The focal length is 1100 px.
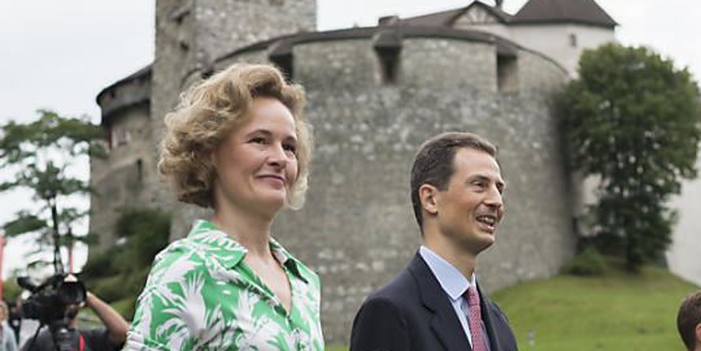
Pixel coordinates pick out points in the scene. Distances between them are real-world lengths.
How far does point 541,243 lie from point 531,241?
72 centimetres

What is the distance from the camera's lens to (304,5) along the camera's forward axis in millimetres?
49430

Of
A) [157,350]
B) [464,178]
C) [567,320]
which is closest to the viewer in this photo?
[157,350]

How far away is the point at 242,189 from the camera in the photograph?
2.61 m

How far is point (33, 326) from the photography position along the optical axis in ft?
92.1

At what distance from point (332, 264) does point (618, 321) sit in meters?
10.4

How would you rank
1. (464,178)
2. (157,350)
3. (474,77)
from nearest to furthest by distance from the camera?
(157,350) → (464,178) → (474,77)

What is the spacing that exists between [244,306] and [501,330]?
1.40 meters

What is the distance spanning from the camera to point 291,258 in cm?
273

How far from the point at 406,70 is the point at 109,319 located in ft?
114

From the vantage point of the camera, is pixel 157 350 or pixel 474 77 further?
pixel 474 77

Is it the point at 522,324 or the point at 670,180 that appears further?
the point at 670,180

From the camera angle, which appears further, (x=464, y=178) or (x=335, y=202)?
(x=335, y=202)

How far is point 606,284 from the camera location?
41.8 meters

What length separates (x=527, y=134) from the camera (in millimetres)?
43238

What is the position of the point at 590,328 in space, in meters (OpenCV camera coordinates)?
(7.41, 4.72, 34.24)

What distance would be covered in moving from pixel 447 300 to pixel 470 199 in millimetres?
343

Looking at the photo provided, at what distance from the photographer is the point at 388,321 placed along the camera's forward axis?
339cm

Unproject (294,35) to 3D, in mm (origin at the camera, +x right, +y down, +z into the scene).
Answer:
(-2151, -5312, 41650)

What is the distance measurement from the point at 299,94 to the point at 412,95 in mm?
38313

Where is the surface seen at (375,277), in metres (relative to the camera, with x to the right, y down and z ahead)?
(0.90, 3.62, 39.07)

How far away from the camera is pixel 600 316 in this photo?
3526 centimetres

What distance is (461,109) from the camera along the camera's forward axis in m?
41.4
